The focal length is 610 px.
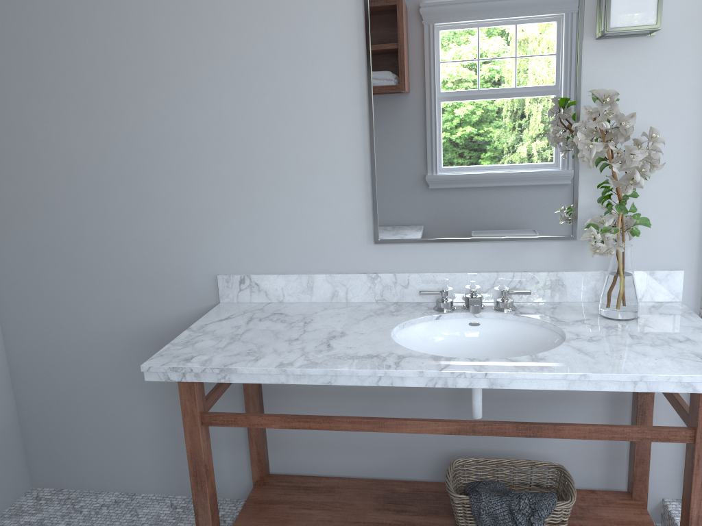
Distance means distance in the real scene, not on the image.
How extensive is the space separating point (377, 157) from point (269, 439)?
122 centimetres

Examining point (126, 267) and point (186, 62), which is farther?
point (126, 267)

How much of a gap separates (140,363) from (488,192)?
1.55m

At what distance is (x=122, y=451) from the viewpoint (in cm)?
262

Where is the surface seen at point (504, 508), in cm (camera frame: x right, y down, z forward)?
(47, 75, 185)

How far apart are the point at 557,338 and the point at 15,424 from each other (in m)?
2.28

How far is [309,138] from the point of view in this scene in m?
2.17

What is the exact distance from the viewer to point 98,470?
2.66 m

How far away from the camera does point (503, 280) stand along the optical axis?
7.05 feet

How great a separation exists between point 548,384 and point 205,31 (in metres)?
1.63

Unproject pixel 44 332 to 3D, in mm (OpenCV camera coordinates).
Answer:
(-1282, 291, 2541)

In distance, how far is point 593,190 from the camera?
6.71 feet

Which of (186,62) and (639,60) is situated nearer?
(639,60)

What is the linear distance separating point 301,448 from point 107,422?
854 mm

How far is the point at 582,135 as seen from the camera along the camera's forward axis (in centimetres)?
175

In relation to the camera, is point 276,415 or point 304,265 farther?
point 304,265

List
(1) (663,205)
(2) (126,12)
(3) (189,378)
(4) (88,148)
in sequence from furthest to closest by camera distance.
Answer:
(4) (88,148) > (2) (126,12) > (1) (663,205) > (3) (189,378)

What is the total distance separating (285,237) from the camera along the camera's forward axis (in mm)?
2266

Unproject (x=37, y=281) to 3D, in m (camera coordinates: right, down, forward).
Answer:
(-1.28, 0.07, 2.49)

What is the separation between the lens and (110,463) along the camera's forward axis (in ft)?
8.66

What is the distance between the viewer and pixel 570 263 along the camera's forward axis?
2.11m

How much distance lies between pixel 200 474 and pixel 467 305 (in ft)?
3.37

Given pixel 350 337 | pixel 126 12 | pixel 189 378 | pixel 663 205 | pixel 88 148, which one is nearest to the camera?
pixel 189 378
